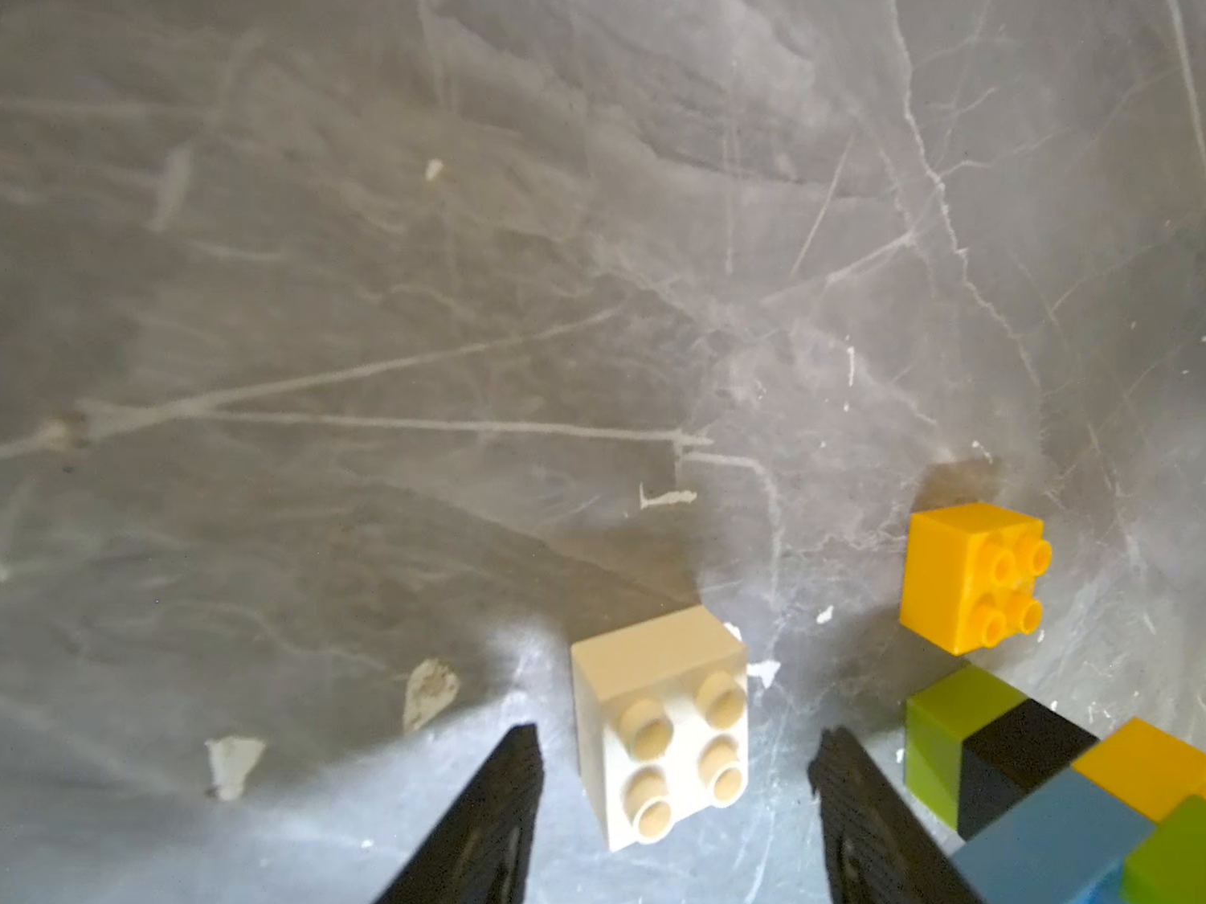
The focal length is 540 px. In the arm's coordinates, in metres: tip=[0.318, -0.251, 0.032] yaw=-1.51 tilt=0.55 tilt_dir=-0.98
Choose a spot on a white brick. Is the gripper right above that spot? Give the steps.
White brick: at (664, 727)
Going straight down, the gripper lands at: (658, 744)
Offset right in the picture ≈ 0.001 m
Offset up in the picture ≈ 0.003 m
Picture right, in the arm's axes = (cos(yaw), sin(yaw)) = (cos(-1.51), sin(-1.51)) = (0.061, -0.998)
Picture up, in the arm's axes = (-sin(yaw), cos(yaw)) = (0.998, 0.061)
Move = offset right × picture right + offset up × picture up = 0.001 × (0.061, -0.998) + 0.003 × (0.998, 0.061) = (0.003, -0.001) m
Goal = tip + move = (0.318, -0.251) + (0.003, -0.001) = (0.321, -0.252) m
Distance to move = √(0.003² + (-0.001)²) = 0.003 m
Lined up (within 0.02 m)? 0.003 < 0.02, so yes
